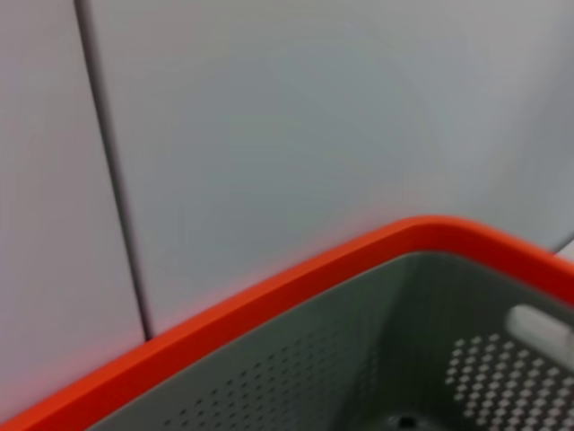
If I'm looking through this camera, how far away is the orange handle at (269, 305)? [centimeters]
Roughly 30.5 centimeters

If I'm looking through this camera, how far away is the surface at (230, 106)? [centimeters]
Roughly 24.7 centimeters

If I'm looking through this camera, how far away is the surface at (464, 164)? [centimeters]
Roughly 41.2 centimeters

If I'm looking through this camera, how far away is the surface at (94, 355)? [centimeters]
Roughly 26.1 centimeters

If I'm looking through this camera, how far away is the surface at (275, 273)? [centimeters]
Roughly 31.4 centimeters

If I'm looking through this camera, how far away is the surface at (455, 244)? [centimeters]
Roughly 35.5 centimeters

